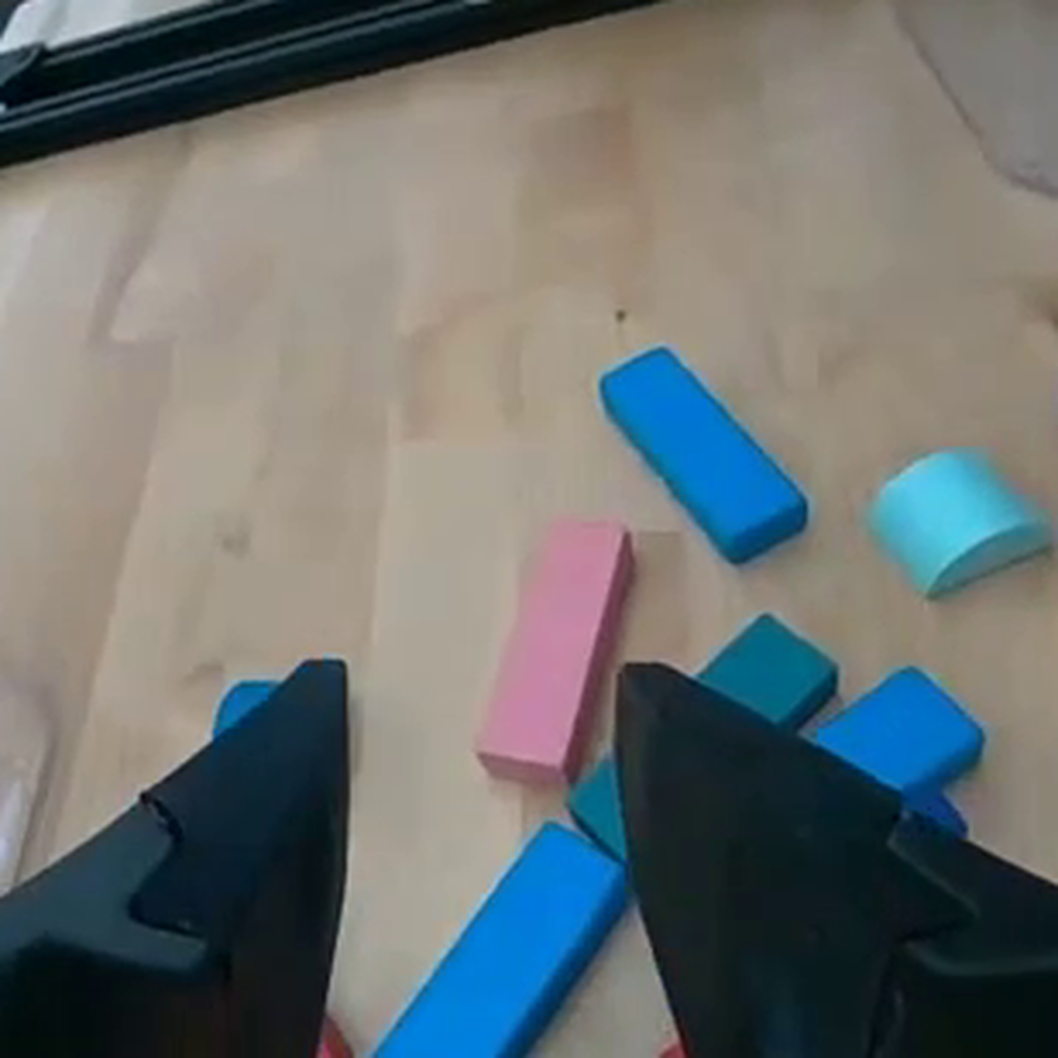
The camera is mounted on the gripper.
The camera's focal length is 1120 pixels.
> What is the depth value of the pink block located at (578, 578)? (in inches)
12 inches.
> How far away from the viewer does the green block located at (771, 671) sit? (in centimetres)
28 centimetres.
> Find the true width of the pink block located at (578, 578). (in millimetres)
25 millimetres.
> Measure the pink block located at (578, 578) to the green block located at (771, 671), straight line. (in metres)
0.06 metres.
